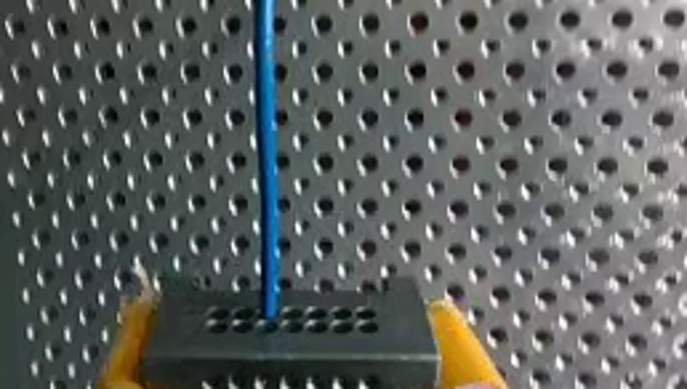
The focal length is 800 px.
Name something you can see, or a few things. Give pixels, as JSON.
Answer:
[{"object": "cable", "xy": [270, 86]}, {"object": "connector", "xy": [291, 342]}]

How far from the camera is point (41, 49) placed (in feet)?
1.18

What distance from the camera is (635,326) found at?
1.218 feet

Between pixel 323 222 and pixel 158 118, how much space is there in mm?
90

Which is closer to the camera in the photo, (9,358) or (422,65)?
(422,65)

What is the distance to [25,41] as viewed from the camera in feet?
1.17

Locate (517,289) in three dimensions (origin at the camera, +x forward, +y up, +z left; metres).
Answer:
(0.371, -0.043, -0.079)

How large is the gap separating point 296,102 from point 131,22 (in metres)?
0.08

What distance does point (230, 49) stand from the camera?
13.81 inches

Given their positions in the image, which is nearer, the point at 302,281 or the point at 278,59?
the point at 278,59

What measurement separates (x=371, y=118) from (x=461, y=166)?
45 millimetres

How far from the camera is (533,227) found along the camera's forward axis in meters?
0.36

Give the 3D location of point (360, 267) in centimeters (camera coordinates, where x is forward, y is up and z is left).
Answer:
(37.4, -3.4, -0.8)

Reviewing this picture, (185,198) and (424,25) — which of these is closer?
(424,25)

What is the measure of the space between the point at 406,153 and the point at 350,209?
3.6 centimetres

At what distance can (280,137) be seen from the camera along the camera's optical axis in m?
0.36

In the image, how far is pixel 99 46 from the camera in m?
0.35

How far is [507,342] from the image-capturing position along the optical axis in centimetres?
37.8
